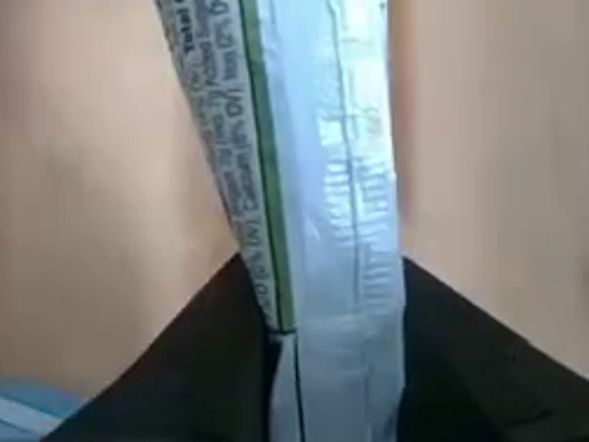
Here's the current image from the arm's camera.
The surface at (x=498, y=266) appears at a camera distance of 148 mm.
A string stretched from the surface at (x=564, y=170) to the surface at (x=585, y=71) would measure 20 mm.
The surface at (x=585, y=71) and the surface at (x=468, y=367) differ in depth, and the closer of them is the surface at (x=468, y=367).
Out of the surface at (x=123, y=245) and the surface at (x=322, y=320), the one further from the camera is the surface at (x=123, y=245).
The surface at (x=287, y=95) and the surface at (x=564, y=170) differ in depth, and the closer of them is the surface at (x=287, y=95).
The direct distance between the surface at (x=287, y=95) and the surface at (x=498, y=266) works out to 87 mm.
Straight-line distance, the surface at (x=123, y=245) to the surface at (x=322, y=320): 74 mm.
